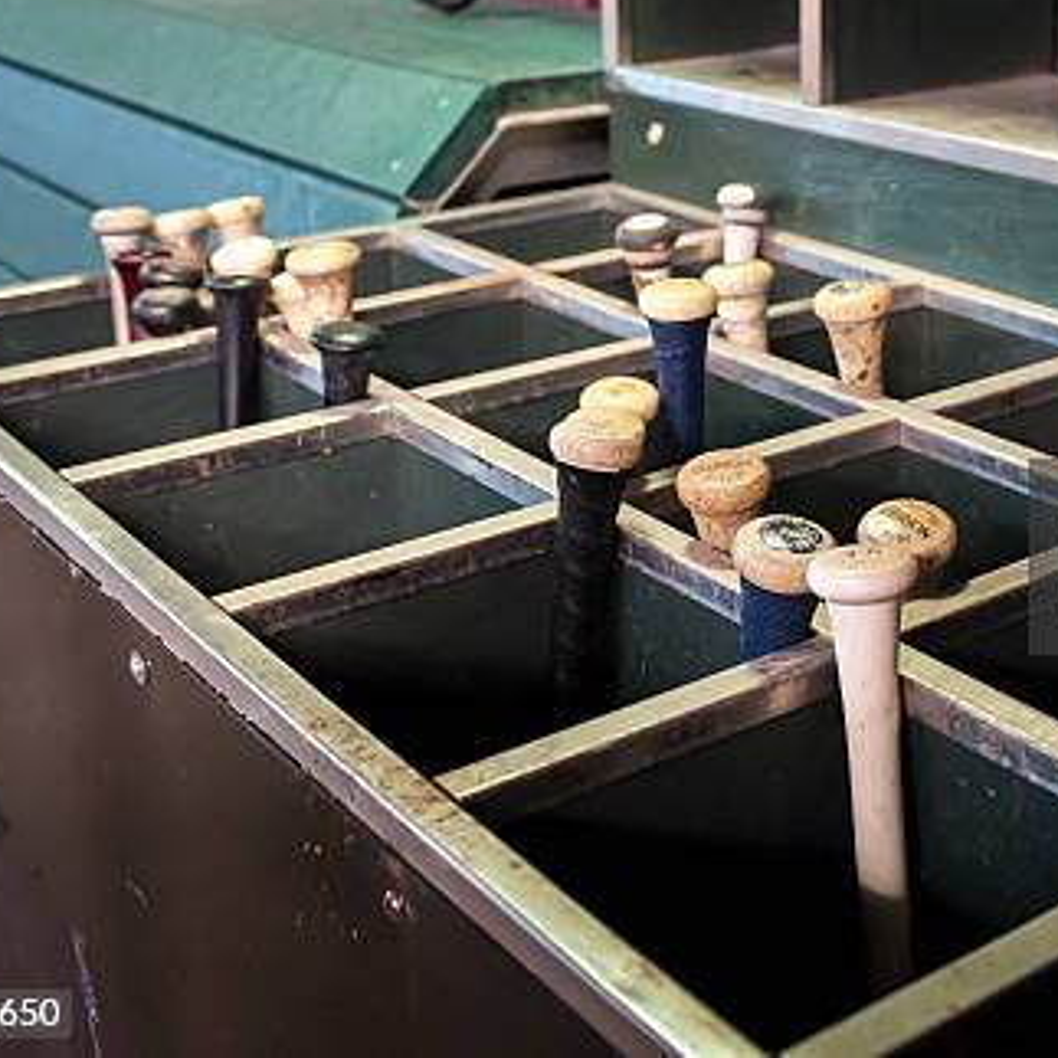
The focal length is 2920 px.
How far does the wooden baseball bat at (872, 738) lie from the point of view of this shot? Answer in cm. Its depth is about 137 cm.
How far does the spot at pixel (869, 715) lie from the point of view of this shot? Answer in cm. Its depth is about 136 cm.
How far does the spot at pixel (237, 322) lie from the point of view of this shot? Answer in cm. Its depth is about 179 cm.
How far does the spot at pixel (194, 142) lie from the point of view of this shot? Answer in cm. Its depth is about 275 cm.
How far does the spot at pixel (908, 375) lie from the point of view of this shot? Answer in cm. Its depth is about 196 cm.
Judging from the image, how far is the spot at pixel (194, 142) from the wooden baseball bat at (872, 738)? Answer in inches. Approximately 62 in.
